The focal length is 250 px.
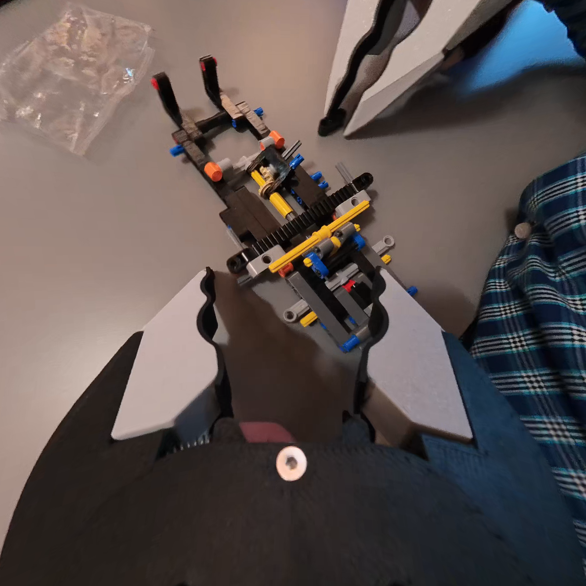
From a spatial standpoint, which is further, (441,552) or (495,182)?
(495,182)

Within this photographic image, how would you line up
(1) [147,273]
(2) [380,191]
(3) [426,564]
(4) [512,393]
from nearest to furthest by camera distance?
(3) [426,564]
(4) [512,393]
(1) [147,273]
(2) [380,191]

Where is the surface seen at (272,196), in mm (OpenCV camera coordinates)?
(-13, -61, 155)

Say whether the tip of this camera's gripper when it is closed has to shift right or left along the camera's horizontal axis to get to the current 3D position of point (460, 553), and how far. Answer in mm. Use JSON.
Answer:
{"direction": "right", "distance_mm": 26}

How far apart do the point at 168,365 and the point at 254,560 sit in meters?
0.052

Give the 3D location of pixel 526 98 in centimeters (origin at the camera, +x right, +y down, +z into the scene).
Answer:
(19.3, -16.0, 20.3)

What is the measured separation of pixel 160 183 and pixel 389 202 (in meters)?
0.156

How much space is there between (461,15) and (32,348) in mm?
283

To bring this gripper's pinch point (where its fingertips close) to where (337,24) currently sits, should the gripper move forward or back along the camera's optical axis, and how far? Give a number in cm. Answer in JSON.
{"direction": "forward", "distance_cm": 5.2}

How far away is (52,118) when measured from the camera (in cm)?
16.4

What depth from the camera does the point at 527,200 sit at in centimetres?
14.5

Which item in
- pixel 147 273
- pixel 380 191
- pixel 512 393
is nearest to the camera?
pixel 512 393

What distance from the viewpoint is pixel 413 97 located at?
0.194m

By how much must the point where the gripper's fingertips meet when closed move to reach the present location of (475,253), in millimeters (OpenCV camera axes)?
(126, -12, 17)

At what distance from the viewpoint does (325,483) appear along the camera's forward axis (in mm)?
46

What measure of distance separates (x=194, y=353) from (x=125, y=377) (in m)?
0.019

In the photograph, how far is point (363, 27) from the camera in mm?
143

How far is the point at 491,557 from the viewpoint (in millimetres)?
38

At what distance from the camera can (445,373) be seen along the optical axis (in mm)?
72

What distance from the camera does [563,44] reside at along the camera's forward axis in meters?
0.220

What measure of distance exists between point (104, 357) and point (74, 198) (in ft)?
0.335

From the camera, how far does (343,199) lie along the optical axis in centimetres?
15.2

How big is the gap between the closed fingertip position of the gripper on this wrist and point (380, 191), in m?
0.086

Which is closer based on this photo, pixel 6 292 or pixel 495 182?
pixel 6 292

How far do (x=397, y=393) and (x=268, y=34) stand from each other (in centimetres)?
27.0

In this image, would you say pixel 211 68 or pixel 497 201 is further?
pixel 497 201

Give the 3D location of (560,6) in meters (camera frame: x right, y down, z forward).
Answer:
(0.195, -0.209, 0.180)
